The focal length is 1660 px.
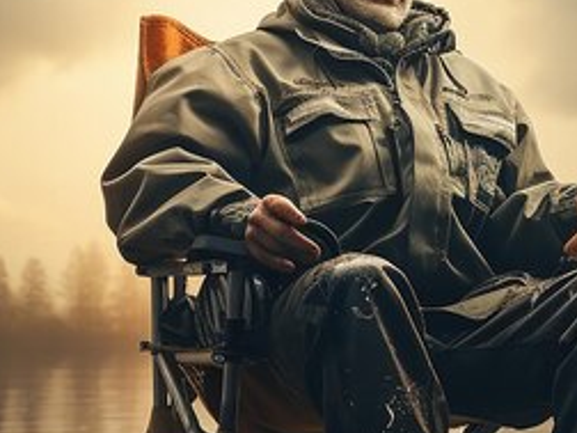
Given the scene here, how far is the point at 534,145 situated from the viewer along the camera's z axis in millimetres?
4322

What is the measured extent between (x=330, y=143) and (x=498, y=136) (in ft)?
1.64

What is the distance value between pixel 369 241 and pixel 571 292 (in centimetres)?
52

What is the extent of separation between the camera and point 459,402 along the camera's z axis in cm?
370

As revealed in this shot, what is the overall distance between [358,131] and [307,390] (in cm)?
73

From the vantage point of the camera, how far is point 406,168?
3882 millimetres

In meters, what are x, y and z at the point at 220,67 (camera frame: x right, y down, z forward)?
(-0.16, -0.36, 4.00)

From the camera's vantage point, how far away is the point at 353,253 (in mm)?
3504

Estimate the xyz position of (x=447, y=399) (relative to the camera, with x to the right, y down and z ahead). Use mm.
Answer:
(356, 410, 3691)

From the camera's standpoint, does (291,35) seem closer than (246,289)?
No

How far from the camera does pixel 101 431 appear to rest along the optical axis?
11.2 m

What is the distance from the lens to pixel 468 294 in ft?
12.8

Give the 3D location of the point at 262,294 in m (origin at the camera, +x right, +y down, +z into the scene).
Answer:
(-0.06, 0.16, 3.51)

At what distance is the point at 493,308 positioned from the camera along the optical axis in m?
3.73

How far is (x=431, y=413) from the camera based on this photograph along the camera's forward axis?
337 centimetres

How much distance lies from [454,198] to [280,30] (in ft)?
2.04

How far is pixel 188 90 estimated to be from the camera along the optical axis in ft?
12.8

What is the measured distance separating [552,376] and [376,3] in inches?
43.6

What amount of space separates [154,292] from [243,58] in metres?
0.61

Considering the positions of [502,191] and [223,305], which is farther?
[502,191]
